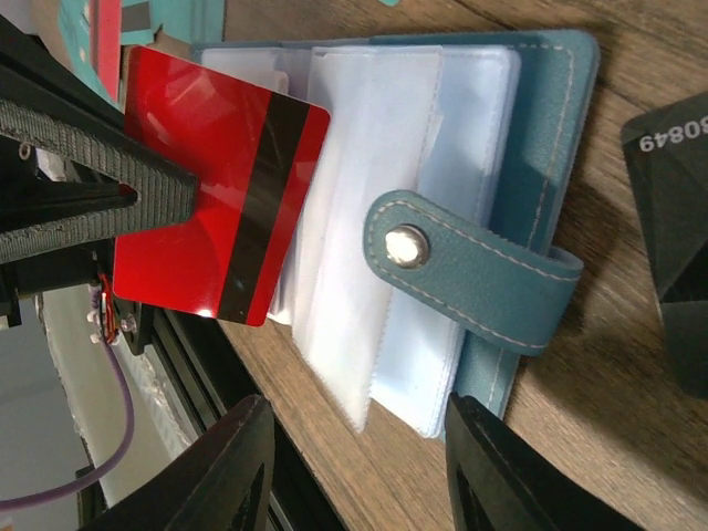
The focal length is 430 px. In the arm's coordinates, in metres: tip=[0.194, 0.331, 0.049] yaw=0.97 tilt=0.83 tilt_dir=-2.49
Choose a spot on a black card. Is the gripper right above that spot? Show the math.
Black card: at (665, 143)
Spot straight below the gripper: (425, 385)
Gap right in the picture ≈ 0.043 m
Gap up in the picture ≈ 0.058 m
Picture right, in the arm's axes = (cos(yaw), sin(yaw)) = (cos(0.97), sin(0.97)) = (0.565, 0.825)
Picture up, in the arm's axes = (-sin(yaw), cos(yaw)) = (-0.825, 0.565)
Move = gap right * picture right + gap up * picture up = 0.043 * (0.565, 0.825) + 0.058 * (-0.825, 0.565) = (-0.024, 0.068) m
New position = tip + move = (0.194, 0.331) + (-0.024, 0.068) = (0.170, 0.399) m
Length of the move = sqrt((-0.024)^2 + 0.068^2) = 0.072 m
Lined up (within 0.02 m)? 0.072 >= 0.02, so no
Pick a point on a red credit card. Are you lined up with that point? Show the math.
Red credit card: at (249, 138)
Spot straight below the gripper: (425, 385)
Gap right in the picture ≈ -0.052 m
Gap up in the picture ≈ 0.064 m
Picture right, in the arm's axes = (cos(yaw), sin(yaw)) = (cos(0.97), sin(0.97)) = (0.565, 0.825)
Picture up, in the arm's axes = (-sin(yaw), cos(yaw)) = (-0.825, 0.565)
Move = gap right * picture right + gap up * picture up = -0.052 * (0.565, 0.825) + 0.064 * (-0.825, 0.565) = (-0.082, -0.007) m
New position = tip + move = (0.194, 0.331) + (-0.082, -0.007) = (0.112, 0.324) m
Length of the move = sqrt((-0.082)^2 + (-0.007)^2) = 0.082 m
Lined up (within 0.02 m)? 0.082 >= 0.02, so no
